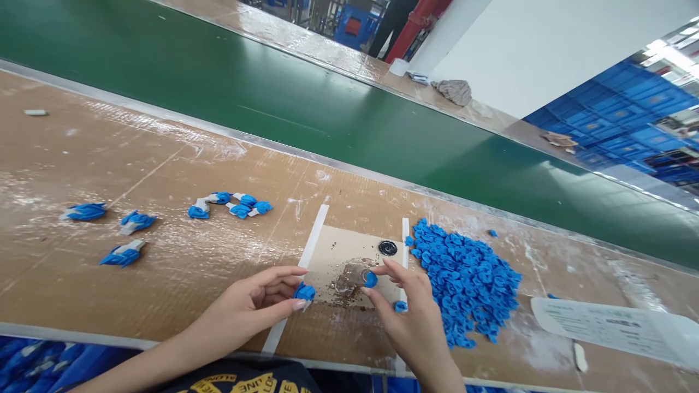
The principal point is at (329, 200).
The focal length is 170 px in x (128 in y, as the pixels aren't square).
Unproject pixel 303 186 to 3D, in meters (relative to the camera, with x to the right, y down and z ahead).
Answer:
(-0.052, -0.036, 0.344)

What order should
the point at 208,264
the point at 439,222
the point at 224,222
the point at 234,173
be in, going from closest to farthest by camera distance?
the point at 208,264 → the point at 224,222 → the point at 234,173 → the point at 439,222

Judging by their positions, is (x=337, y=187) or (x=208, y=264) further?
(x=337, y=187)

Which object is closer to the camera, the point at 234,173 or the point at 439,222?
the point at 234,173

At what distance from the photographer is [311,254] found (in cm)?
27.8

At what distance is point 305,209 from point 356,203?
10.7 cm

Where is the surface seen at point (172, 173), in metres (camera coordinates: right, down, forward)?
(-0.259, -0.058, 0.286)

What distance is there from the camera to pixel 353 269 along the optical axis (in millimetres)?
284

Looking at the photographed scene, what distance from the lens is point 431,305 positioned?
0.629 feet

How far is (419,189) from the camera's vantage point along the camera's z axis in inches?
17.19

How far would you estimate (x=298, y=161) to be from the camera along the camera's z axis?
0.370m

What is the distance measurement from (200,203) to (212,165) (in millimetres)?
107

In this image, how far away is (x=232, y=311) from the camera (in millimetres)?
164

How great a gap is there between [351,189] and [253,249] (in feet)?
0.769

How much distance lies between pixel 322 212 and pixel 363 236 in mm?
96

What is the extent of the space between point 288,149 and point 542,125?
1.952 metres

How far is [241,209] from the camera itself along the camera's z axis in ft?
0.886

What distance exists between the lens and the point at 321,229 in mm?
304

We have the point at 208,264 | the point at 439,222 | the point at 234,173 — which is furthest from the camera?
the point at 439,222

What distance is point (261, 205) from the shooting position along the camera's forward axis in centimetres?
27.9

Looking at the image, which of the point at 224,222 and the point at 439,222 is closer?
the point at 224,222

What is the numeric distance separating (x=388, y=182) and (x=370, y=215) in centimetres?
13.2

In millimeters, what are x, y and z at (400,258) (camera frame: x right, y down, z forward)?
(128, 140, 314)
